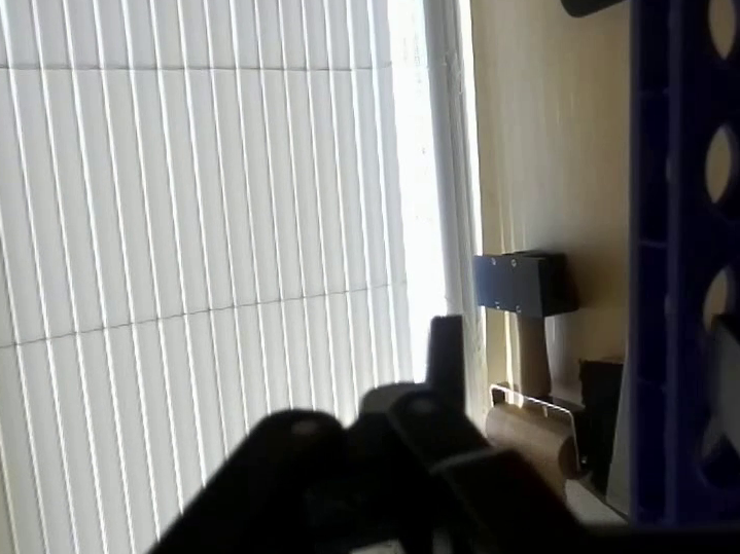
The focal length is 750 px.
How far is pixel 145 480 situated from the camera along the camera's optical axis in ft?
2.32

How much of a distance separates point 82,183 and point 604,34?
0.44 metres

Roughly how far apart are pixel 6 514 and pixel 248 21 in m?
0.47

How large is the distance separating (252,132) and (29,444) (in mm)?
324

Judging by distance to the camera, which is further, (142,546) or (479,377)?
(479,377)

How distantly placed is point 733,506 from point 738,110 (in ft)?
0.33

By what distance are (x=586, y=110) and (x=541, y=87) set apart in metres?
0.06

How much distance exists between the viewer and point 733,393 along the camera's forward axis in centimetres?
14.7

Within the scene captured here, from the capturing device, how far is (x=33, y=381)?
0.66 m

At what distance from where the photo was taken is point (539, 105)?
0.63 meters

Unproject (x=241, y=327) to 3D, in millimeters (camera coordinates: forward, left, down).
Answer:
(721, 118, 47)

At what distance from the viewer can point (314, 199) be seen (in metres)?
0.73

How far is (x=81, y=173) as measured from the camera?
0.65 meters

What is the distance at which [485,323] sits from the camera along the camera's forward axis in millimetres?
738

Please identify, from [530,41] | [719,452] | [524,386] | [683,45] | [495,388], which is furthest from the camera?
[495,388]

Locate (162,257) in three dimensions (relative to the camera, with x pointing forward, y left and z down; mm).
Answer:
(686, 180, -17)

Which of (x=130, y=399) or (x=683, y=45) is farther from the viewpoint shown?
(x=130, y=399)

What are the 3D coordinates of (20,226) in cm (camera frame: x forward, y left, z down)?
(63.9, 27.7, -4.1)

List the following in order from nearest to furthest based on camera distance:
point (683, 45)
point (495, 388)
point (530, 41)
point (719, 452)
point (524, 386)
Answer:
point (683, 45) < point (719, 452) < point (530, 41) < point (524, 386) < point (495, 388)

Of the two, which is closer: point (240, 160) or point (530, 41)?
point (530, 41)

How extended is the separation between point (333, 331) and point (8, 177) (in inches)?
12.19

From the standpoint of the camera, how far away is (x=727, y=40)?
17.0 cm

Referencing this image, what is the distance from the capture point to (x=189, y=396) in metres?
0.71
